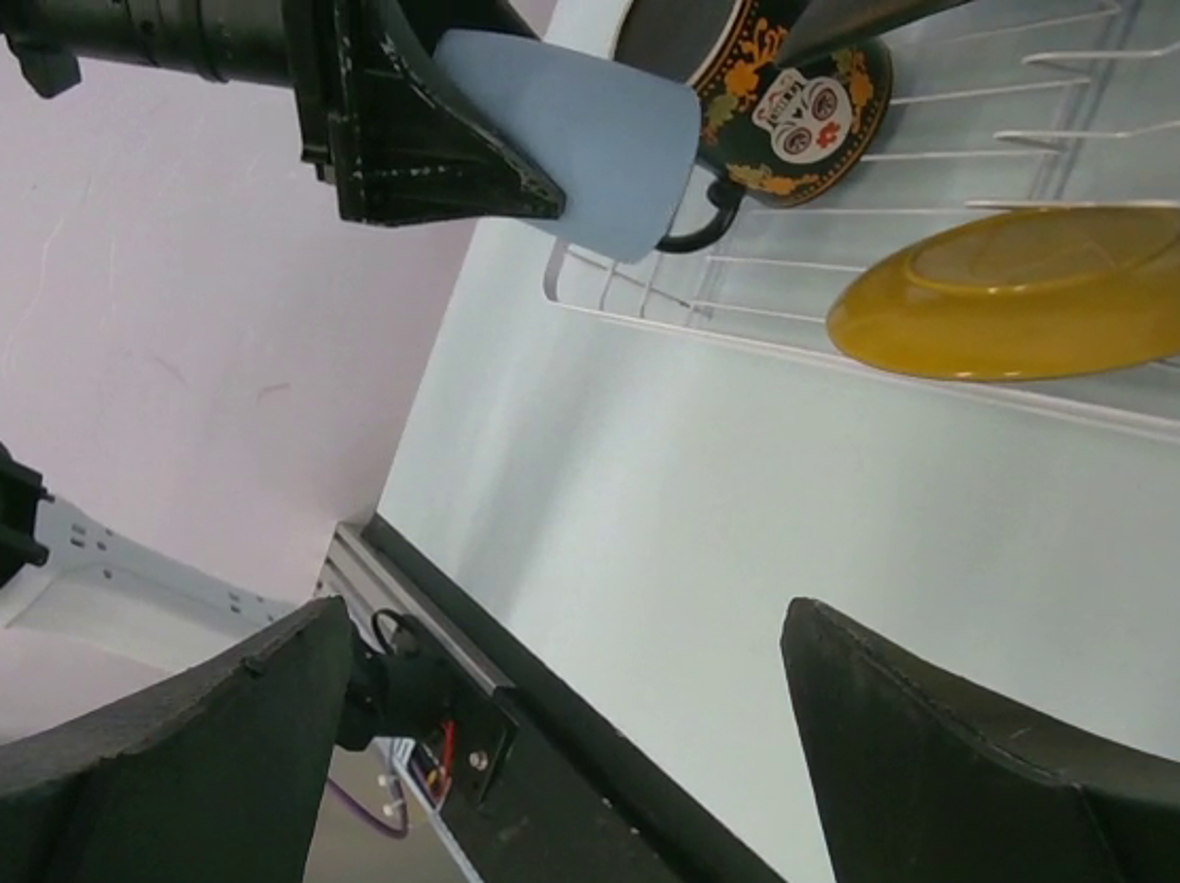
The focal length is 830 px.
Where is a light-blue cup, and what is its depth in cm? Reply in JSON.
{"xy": [613, 128], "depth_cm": 32.3}
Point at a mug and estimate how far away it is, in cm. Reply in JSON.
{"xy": [787, 132], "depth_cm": 41.7}
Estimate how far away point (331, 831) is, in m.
0.791
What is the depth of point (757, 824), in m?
0.430
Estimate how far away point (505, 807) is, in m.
0.588
